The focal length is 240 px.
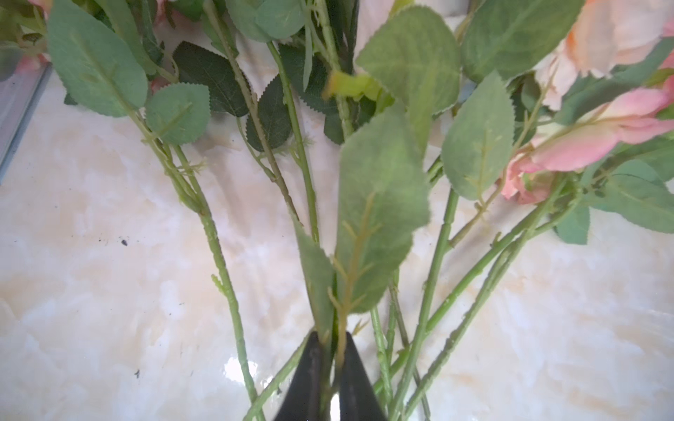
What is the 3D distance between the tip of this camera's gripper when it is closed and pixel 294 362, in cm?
8.1

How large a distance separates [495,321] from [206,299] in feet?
0.672

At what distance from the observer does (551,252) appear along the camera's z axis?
172mm

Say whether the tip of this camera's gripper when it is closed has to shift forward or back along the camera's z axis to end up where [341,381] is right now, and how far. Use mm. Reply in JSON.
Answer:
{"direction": "back", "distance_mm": 24}

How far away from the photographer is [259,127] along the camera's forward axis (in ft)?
0.487

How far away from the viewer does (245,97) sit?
149 millimetres

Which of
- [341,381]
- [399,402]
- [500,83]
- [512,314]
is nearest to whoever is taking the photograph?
[341,381]

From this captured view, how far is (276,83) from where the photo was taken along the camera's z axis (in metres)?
0.170

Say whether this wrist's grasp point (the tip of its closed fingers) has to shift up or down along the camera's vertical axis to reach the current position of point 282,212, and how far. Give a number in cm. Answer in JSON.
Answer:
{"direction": "up", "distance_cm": 5.0}

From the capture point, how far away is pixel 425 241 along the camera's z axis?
16.9 cm

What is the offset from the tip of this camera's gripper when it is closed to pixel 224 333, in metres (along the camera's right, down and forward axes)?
(-0.071, 0.029, 0.069)

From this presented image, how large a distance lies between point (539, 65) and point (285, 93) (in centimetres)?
13.8

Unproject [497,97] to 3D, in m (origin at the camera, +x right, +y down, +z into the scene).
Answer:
(0.068, -0.043, 0.095)

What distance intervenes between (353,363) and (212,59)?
19.0 cm

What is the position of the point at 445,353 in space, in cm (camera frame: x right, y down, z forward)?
(7.6, 8.6, 15.2)

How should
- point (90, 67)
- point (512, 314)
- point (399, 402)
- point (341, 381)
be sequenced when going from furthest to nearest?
point (512, 314) > point (399, 402) > point (90, 67) > point (341, 381)

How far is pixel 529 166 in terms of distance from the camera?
0.137m

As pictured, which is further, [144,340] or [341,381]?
[144,340]

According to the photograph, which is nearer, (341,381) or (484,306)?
(341,381)

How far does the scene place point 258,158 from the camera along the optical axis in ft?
0.518

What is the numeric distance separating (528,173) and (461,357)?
12.4 cm

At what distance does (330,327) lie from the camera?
8.3cm

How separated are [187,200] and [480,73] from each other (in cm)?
15.9

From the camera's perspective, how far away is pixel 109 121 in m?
0.169

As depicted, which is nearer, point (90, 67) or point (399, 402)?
point (90, 67)

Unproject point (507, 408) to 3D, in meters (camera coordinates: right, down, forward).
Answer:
(0.126, 0.130, 0.165)

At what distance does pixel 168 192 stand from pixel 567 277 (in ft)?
0.961
